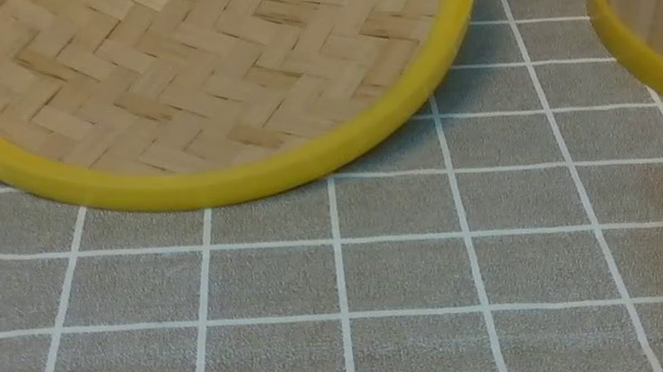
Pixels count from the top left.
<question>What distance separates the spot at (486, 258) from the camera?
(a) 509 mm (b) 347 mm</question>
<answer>b</answer>
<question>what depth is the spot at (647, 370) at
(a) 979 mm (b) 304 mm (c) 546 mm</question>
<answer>b</answer>
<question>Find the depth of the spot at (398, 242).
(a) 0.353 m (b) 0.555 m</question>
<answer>a</answer>
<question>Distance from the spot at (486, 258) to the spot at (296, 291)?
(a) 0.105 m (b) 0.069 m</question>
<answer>b</answer>
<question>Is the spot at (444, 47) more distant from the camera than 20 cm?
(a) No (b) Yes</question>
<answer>b</answer>
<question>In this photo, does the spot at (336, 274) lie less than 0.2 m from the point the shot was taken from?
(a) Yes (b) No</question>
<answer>b</answer>
